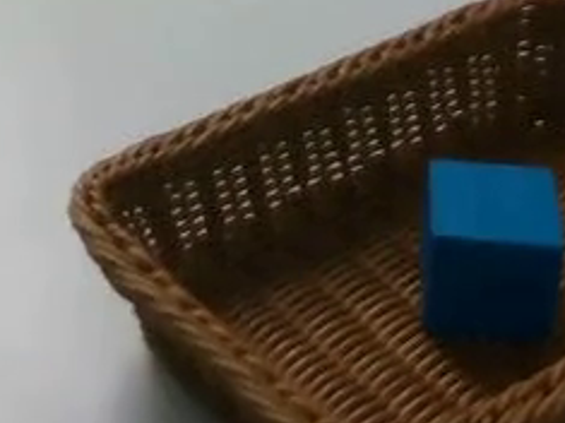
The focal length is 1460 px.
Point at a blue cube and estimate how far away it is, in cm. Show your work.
Position in the image: (494, 239)
Edge pixels: (488, 337), (497, 164)
Apparent span = √((497 − 488)² + (337 − 164)²) = 173 px
Physical span ≈ 7.1 cm
Depth = focal length × physical span ÷ apparent span = 1460 × 7.1 ÷ 173 = 59.9 cm
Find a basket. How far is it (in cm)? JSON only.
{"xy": [253, 231], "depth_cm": 62.8}
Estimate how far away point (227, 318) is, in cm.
59.5
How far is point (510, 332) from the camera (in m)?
0.58
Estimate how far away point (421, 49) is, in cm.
65.0
